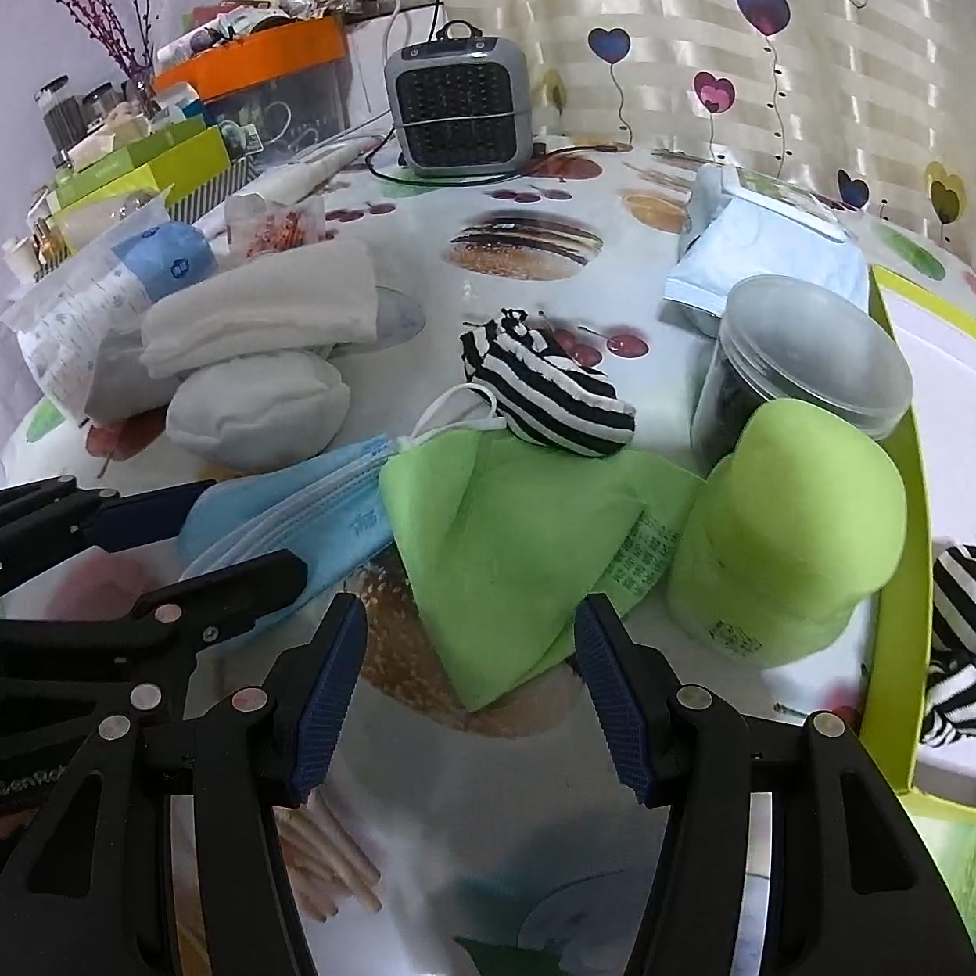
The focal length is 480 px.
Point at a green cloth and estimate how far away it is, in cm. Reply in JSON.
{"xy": [506, 529], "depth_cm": 14.6}
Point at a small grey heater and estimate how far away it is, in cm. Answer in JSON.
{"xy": [458, 95], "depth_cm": 29.5}
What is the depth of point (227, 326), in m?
0.16
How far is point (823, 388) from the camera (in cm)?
10.2
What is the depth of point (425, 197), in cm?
34.4
